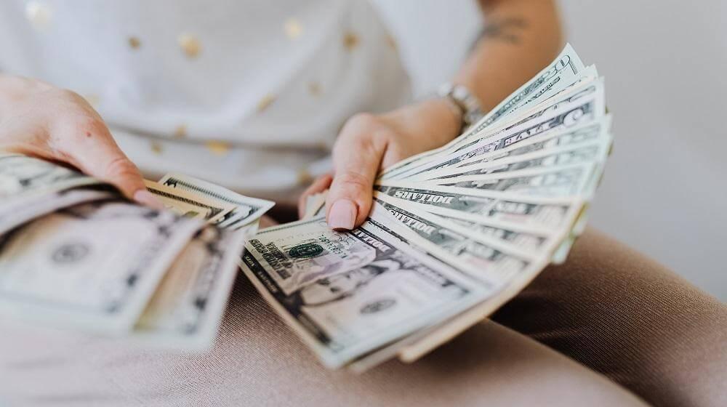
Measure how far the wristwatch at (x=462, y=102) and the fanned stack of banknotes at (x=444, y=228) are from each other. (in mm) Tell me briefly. Straight line: 190 mm.
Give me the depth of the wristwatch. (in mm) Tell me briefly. 569 mm or so.
